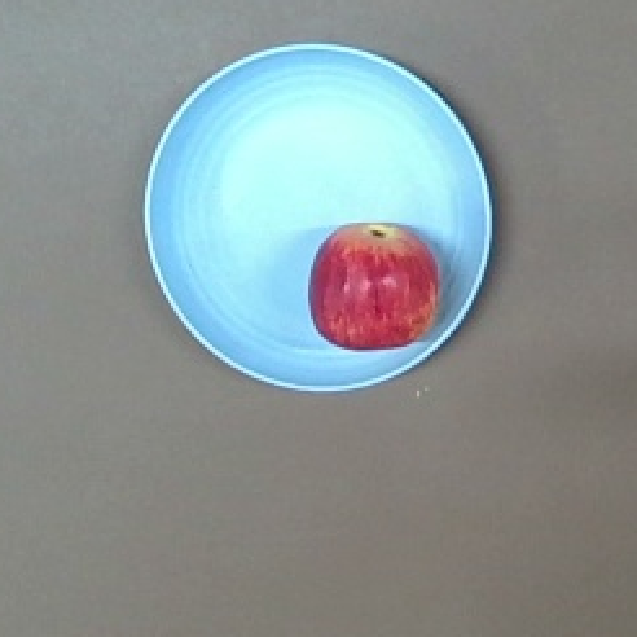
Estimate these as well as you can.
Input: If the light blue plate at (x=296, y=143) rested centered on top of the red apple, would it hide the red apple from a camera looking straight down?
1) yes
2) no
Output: 1
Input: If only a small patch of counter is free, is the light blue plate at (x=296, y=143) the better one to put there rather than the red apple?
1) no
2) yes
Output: 1
